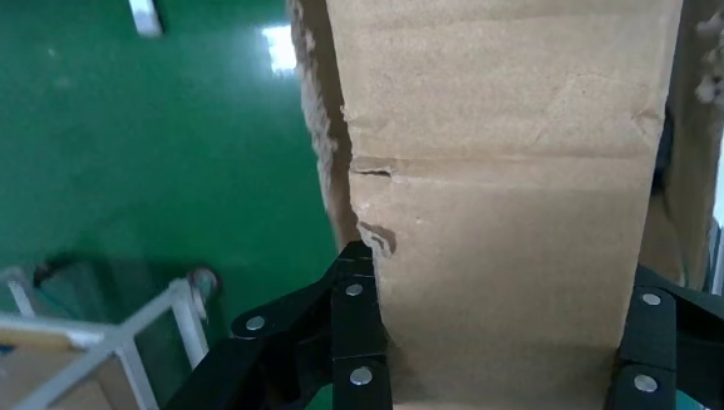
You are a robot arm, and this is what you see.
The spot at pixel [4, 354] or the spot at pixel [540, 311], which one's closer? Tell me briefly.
The spot at pixel [540, 311] is nearer the lens.

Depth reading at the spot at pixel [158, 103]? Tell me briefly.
Roughly 1.65 metres from the viewpoint.

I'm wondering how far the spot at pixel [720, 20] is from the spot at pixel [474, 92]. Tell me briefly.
roughly 0.31 metres

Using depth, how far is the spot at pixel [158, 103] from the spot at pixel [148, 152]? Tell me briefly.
It's about 0.18 metres.

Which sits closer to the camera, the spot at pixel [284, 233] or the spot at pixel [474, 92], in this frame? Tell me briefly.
The spot at pixel [474, 92], it seems.

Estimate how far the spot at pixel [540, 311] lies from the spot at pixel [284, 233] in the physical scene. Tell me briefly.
About 1.62 metres.

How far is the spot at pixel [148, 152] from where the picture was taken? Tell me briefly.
I'd estimate 1.75 metres.

